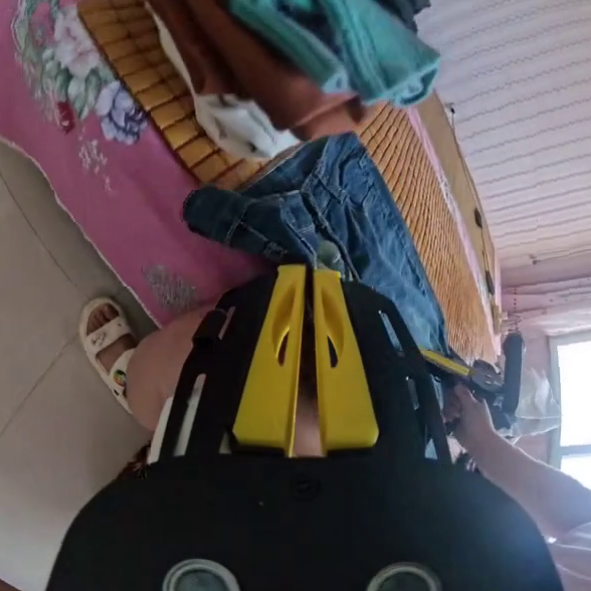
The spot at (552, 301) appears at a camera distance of 2.10 m.
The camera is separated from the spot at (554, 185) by 1.60 m.
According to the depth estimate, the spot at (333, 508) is 0.05 m from the camera.
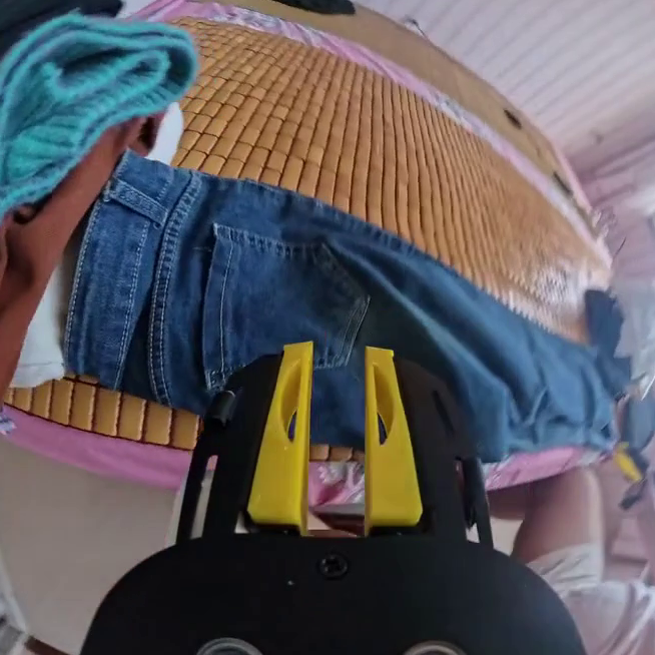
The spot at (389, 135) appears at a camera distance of 0.51 m.
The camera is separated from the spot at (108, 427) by 0.22 m.
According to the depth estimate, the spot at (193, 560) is 0.04 m from the camera.
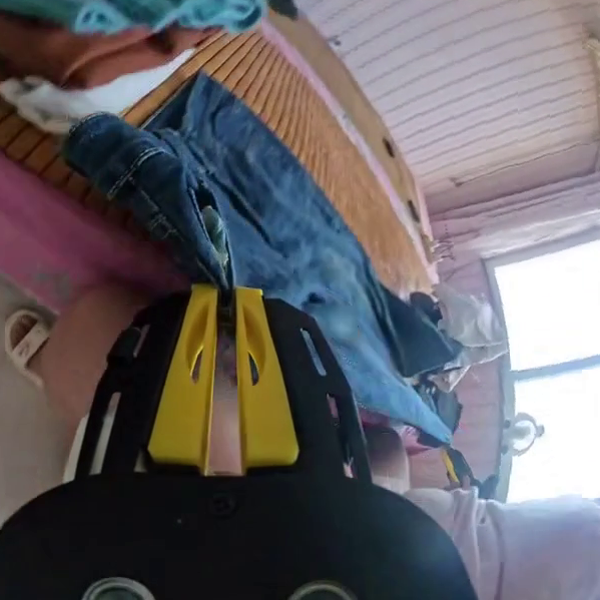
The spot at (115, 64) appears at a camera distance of 0.12 m.
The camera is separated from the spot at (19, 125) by 0.16 m.
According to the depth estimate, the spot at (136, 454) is 0.05 m from the camera.
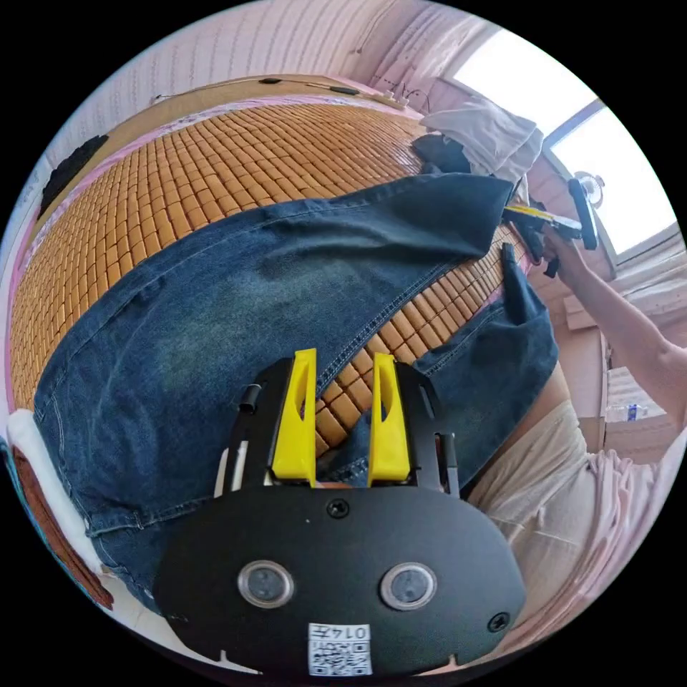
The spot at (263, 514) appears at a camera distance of 0.04 m.
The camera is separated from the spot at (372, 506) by 0.05 m.
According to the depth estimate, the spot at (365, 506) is 0.05 m from the camera.
